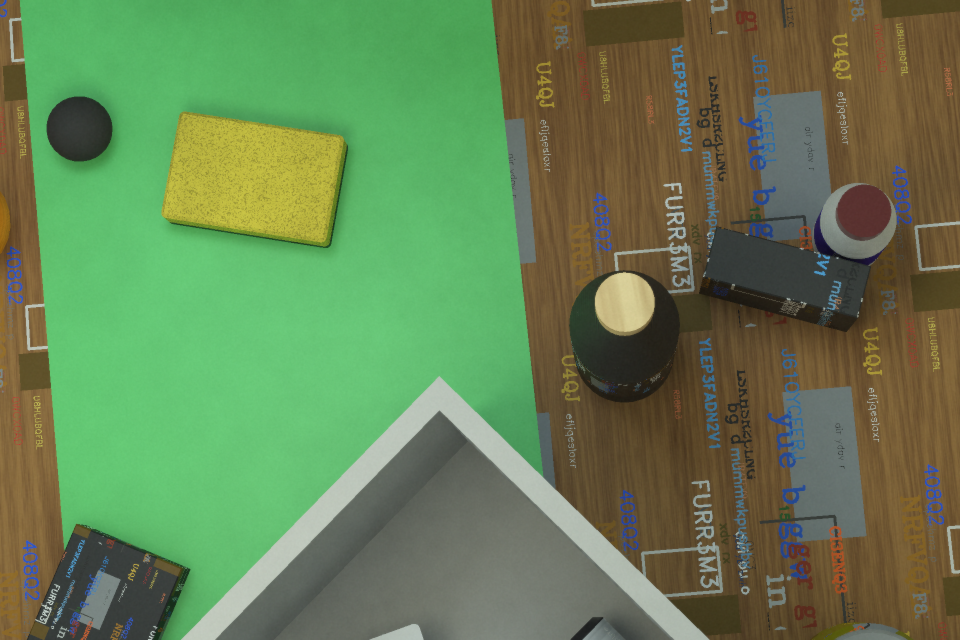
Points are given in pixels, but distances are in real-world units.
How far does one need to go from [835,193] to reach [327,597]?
0.383 metres

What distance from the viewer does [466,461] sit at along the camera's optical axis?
136.7 cm

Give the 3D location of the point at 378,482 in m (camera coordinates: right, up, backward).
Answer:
(-0.053, -0.084, -1.182)

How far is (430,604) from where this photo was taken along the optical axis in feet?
4.454

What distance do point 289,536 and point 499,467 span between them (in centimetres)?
11.2

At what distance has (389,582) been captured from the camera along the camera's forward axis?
136.1 cm

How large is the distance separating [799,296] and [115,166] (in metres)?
0.428

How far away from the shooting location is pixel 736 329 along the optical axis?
1.371m

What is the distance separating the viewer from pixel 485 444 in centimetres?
115.0

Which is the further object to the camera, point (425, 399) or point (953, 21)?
point (953, 21)

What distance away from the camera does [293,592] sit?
4.122ft

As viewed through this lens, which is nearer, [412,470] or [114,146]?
[412,470]

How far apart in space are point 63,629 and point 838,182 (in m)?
0.534

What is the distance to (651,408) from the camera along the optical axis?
4.487ft

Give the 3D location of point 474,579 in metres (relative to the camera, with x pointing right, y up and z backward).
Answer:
(-0.003, -0.155, -1.358)

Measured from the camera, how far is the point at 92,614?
52.94 inches

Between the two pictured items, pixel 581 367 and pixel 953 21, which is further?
pixel 953 21
